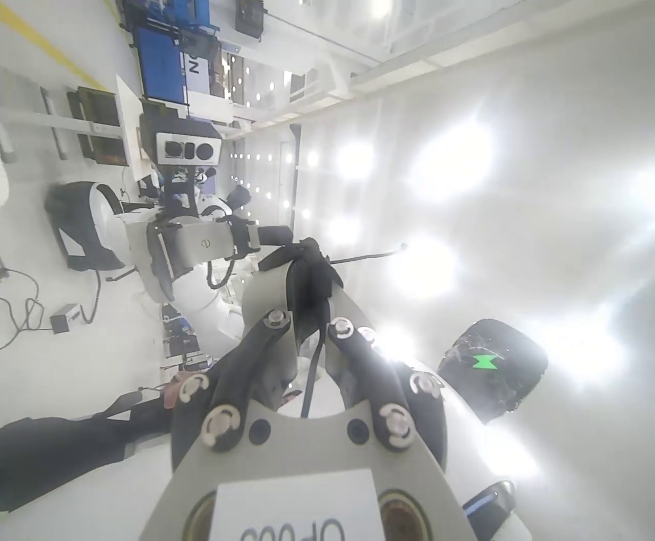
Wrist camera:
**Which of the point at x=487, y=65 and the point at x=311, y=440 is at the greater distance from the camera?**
the point at x=487, y=65

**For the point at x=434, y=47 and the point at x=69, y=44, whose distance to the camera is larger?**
the point at x=434, y=47

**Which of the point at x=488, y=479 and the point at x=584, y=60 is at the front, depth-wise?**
the point at x=488, y=479

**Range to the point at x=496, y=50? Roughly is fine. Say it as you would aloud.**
three hundred sixteen centimetres

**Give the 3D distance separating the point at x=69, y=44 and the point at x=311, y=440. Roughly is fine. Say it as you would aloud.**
three hundred sixty-six centimetres

